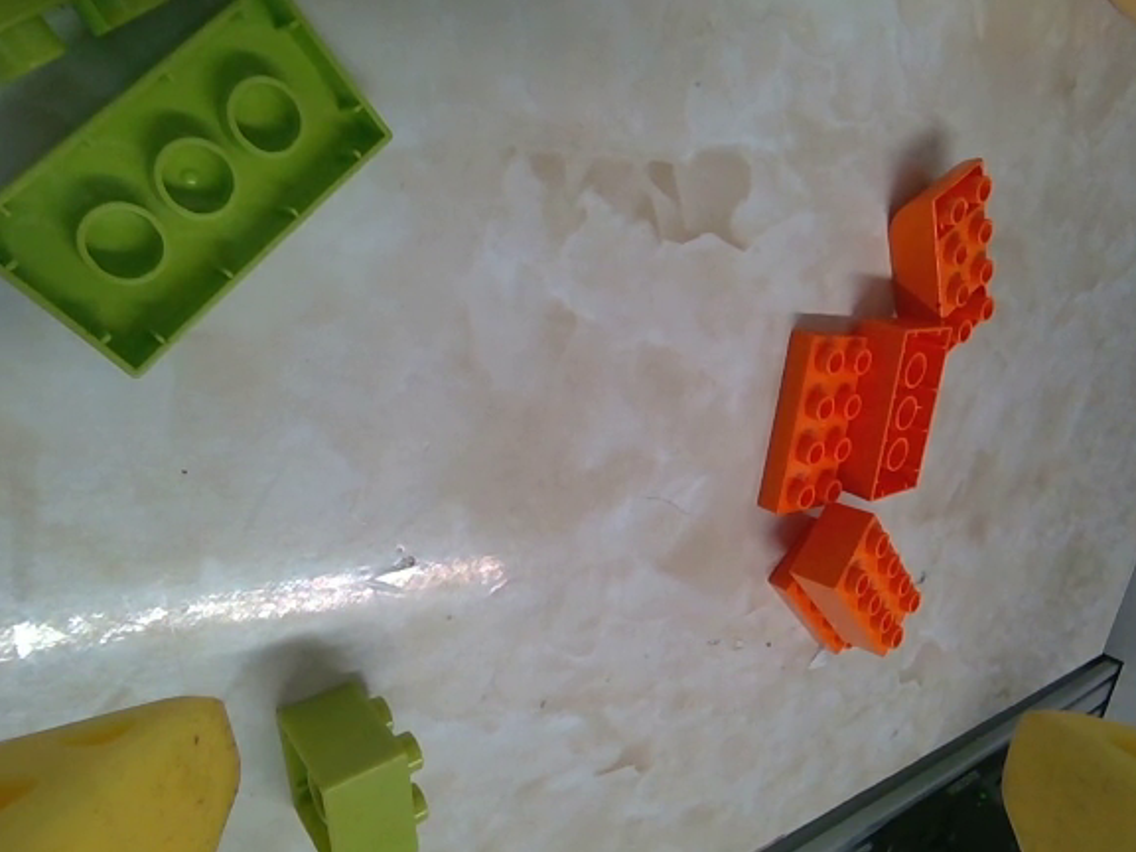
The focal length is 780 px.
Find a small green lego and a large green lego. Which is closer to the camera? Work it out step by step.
Small green lego: pixel (359, 803), depth ≈ 16.7 cm
Large green lego: pixel (131, 227), depth ≈ 12.7 cm
Depths: 12.7 < 16.7
Closer: large green lego
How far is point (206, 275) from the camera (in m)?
0.136
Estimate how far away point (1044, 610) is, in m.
0.525
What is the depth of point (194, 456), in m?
0.154
